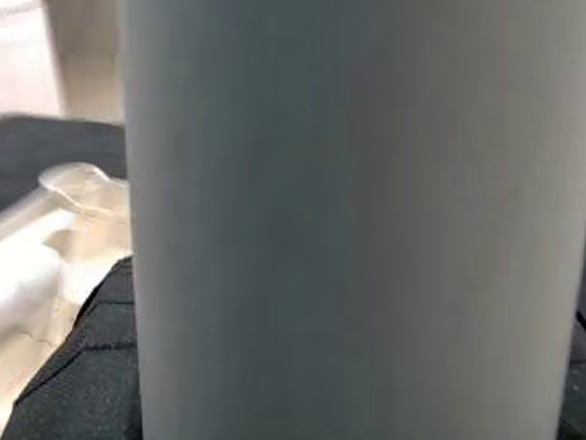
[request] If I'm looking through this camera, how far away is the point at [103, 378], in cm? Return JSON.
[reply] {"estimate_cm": 7}
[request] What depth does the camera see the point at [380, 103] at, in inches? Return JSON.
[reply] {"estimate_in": 2}
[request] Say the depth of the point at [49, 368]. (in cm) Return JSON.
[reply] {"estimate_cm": 7}
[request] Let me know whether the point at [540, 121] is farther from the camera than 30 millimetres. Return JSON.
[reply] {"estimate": true}
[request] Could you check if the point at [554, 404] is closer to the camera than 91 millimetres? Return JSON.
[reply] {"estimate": true}
